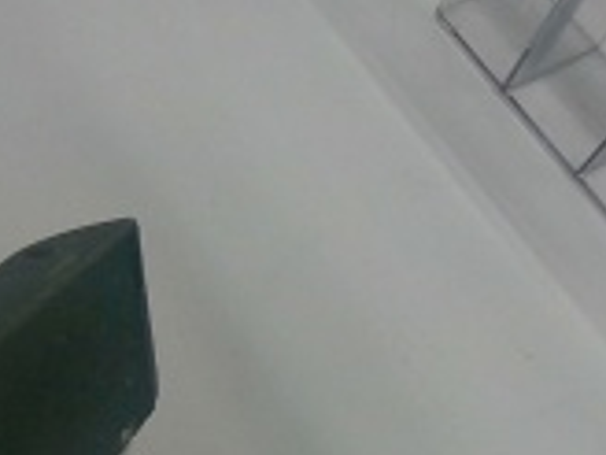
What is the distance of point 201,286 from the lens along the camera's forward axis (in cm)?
22.1

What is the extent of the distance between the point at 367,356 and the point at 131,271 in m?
0.14

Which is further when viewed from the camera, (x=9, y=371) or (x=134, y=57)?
(x=134, y=57)

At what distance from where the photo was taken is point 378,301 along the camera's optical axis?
0.23 meters

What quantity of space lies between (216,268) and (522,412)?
94 mm

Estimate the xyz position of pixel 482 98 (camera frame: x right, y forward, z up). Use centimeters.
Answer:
(6.4, 28.0, 4.6)

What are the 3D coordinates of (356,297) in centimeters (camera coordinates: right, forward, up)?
(1.6, 22.9, -2.0)

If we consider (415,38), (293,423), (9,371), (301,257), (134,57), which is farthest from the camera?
(415,38)

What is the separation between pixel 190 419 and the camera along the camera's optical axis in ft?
0.67

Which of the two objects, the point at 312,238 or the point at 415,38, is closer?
the point at 312,238

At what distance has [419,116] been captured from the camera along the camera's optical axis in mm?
268

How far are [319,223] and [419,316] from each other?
4.0 cm

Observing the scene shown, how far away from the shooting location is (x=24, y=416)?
0.245 ft

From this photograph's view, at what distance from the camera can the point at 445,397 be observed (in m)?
0.22

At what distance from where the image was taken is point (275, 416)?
0.681 ft

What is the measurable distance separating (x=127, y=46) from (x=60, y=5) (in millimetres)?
23

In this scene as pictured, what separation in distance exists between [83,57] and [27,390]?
191 millimetres

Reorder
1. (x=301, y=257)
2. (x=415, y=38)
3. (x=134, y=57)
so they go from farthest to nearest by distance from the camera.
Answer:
(x=415, y=38) > (x=134, y=57) > (x=301, y=257)

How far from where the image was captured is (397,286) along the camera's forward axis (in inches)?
9.19

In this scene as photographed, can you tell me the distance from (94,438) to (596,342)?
18.9 centimetres

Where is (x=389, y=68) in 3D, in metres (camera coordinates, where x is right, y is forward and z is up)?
(0.030, 0.276, 0.055)

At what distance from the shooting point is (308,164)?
24.8cm

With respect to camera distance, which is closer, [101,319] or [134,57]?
[101,319]
